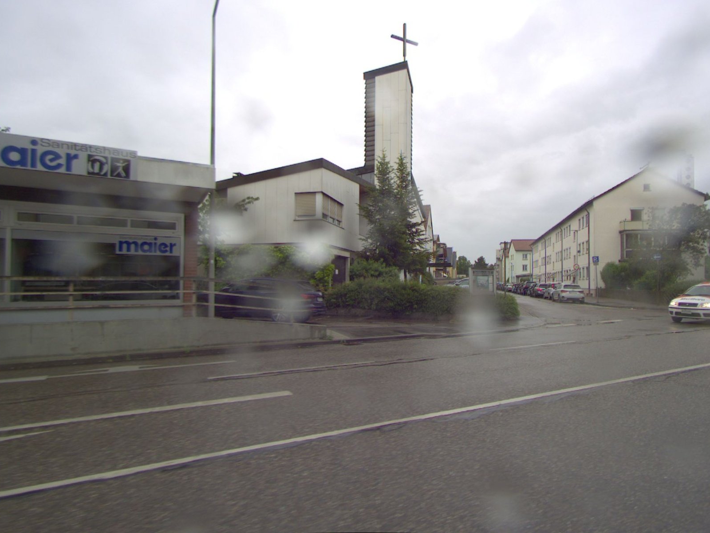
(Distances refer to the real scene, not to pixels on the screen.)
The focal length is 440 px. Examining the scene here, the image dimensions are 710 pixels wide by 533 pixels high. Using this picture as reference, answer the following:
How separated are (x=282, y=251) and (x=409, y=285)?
19.2 feet

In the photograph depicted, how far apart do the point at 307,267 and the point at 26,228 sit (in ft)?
34.5

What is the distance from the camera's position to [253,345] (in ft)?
34.4

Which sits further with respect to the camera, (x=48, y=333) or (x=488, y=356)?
(x=48, y=333)

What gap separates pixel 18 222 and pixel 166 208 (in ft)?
10.1

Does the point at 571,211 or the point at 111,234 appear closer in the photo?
the point at 111,234

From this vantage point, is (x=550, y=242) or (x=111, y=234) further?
(x=550, y=242)

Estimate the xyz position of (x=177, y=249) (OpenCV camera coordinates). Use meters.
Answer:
(-4.66, -0.43, 11.62)

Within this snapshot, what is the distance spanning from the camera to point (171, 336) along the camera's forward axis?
9.95 m

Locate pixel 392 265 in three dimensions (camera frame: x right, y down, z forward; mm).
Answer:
(1915, -34, 22405)

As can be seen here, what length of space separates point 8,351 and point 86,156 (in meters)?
4.04

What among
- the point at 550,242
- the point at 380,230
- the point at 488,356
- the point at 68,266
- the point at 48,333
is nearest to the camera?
the point at 488,356

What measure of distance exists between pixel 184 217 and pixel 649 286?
96.2 feet

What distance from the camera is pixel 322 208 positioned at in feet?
75.9

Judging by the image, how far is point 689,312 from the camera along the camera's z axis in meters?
16.3

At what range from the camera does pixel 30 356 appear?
28.6 ft

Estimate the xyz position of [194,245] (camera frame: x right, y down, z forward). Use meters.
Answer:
(-4.31, -0.54, 11.88)

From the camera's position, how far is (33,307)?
33.4ft

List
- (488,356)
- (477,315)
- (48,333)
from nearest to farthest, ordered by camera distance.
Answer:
(488,356), (48,333), (477,315)

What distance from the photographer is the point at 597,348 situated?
8983mm

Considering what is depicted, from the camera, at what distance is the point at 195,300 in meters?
10.2

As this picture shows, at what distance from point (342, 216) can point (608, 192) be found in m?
29.6

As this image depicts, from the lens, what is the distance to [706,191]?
119 ft
